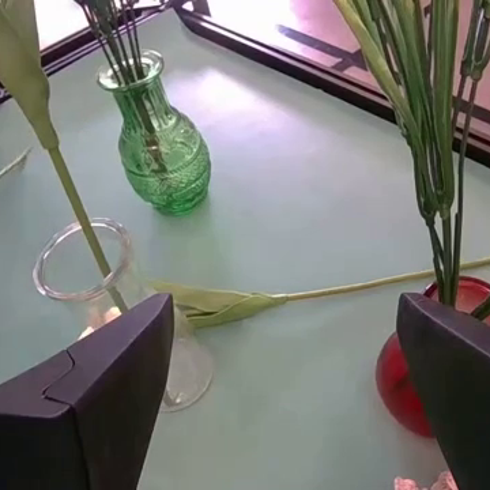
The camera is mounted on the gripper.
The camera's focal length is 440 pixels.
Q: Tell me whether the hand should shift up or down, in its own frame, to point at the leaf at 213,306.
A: For pointing at the leaf at 213,306, the required vertical shift in gripper coordinates is down.
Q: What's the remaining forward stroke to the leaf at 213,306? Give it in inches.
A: About 7.3 in along the axis.
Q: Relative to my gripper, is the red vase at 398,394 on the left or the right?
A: I'm going with right.
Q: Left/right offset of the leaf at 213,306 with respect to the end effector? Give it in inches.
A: Something like 1.7 in left.
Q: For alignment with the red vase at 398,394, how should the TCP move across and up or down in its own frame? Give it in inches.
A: Move the gripper 2.7 in right and 4.4 in down.
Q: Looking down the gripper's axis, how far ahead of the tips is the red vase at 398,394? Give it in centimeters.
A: It's 10.8 cm.
